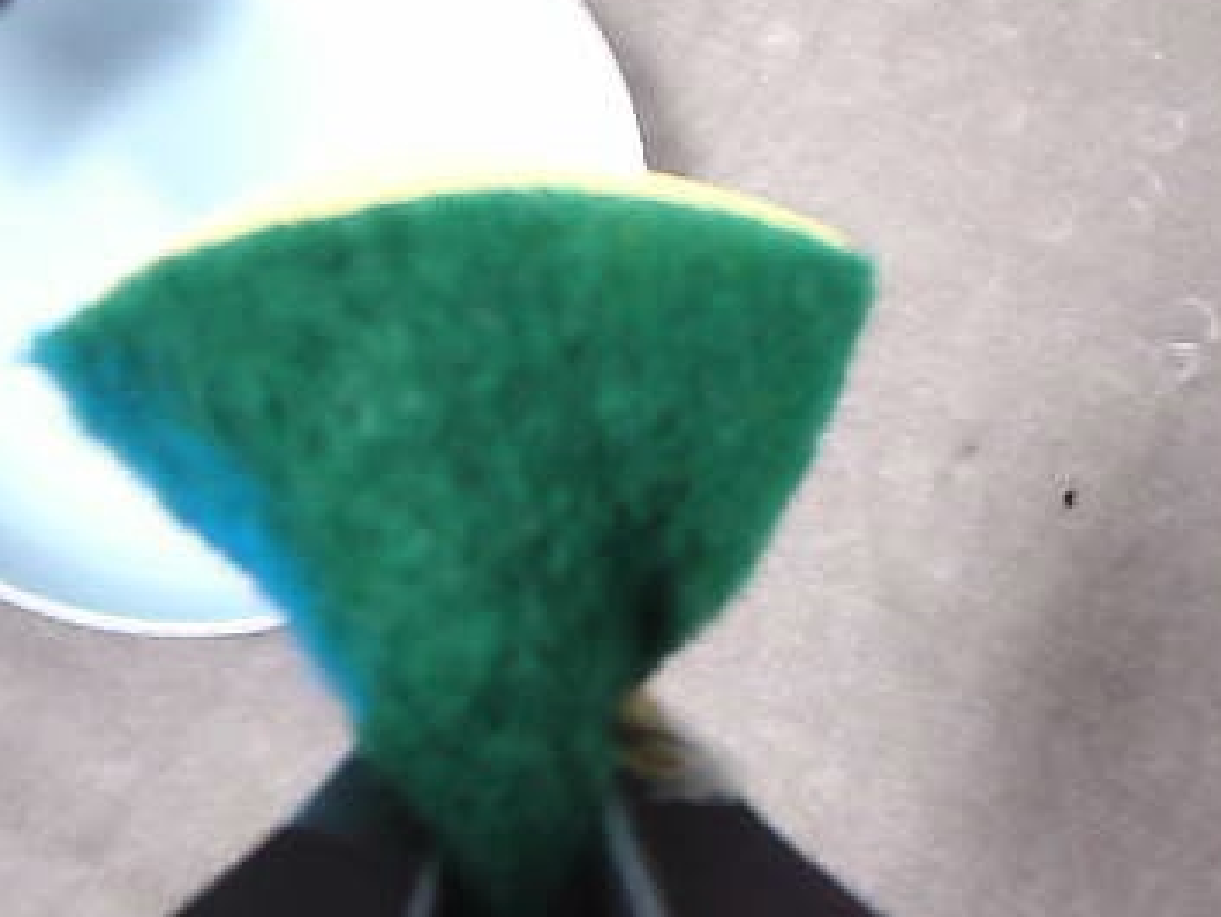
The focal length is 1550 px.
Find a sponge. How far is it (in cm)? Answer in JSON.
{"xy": [496, 427], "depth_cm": 9.7}
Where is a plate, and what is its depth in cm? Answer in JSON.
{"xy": [257, 12], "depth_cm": 42.3}
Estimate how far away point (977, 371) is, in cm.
36.6
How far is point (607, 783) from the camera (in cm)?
10.1
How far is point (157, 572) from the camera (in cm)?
35.7
